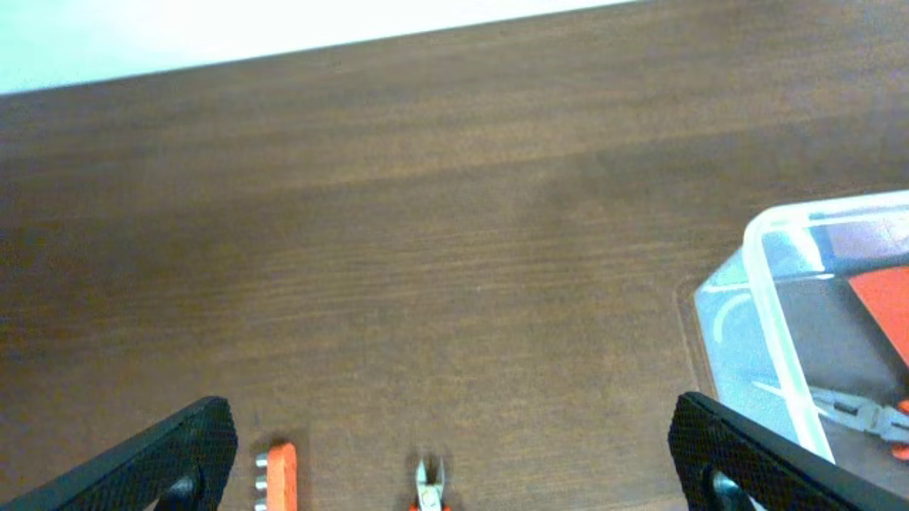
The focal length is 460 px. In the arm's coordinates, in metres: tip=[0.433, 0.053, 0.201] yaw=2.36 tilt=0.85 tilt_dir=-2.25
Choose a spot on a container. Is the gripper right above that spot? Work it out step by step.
Container: at (806, 312)
Spot straight below the gripper: (489, 438)
Offset right in the picture ≈ 0.205 m
Offset up in the picture ≈ 0.076 m
Picture right, in the arm's axes = (cos(yaw), sin(yaw)) = (cos(2.36), sin(2.36)) = (-0.710, 0.704)
Picture up, in the arm's axes = (-sin(yaw), cos(yaw)) = (-0.704, -0.710)
Move = offset right × picture right + offset up × picture up = 0.205 × (-0.710, 0.704) + 0.076 × (-0.704, -0.710) = (-0.199, 0.090) m
Target = tip + move = (0.433, 0.053) + (-0.199, 0.090) = (0.234, 0.143) m
Distance to move = √((-0.199)² + 0.090²) = 0.218 m
Lined up (within 0.02 m)? 0.218 ≥ 0.02, so no
